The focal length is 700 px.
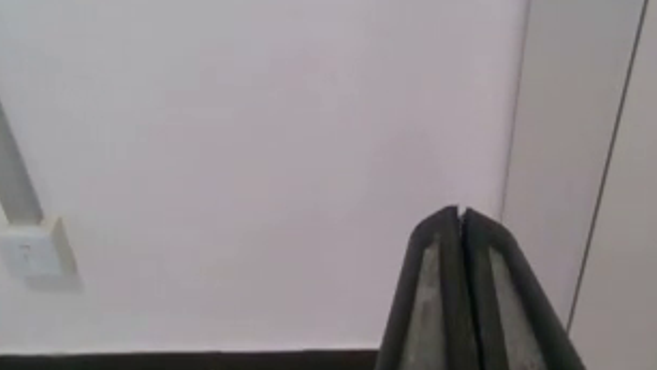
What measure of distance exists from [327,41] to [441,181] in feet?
0.624

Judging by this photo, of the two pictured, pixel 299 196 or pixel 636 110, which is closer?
pixel 636 110

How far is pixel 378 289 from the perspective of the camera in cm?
81.9

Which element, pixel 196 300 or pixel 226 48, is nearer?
pixel 226 48

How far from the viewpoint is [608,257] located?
1.556 ft

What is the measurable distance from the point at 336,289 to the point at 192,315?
0.180 m

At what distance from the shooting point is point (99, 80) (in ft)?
2.307

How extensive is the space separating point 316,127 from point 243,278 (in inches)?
8.49

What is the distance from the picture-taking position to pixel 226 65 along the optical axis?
2.263 feet

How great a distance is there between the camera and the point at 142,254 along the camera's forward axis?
812 millimetres

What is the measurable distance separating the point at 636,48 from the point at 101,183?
562 mm

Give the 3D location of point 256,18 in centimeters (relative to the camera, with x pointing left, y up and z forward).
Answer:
(6.3, 15.0, 66.6)

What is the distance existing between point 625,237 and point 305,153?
36.0 centimetres

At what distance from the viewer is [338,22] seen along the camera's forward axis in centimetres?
66.5

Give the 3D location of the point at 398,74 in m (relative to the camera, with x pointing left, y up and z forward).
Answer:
(-0.070, 0.106, 0.686)

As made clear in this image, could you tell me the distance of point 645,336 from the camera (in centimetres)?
52.5

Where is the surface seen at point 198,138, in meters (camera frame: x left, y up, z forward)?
(0.128, 0.045, 0.730)

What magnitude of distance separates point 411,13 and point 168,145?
0.278 metres

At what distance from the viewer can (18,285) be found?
840mm

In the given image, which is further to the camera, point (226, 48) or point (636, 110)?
point (226, 48)

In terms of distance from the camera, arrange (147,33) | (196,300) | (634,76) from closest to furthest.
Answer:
(634,76)
(147,33)
(196,300)

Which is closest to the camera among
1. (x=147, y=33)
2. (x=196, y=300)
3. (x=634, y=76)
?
(x=634, y=76)

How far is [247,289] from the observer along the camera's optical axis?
83.4 centimetres
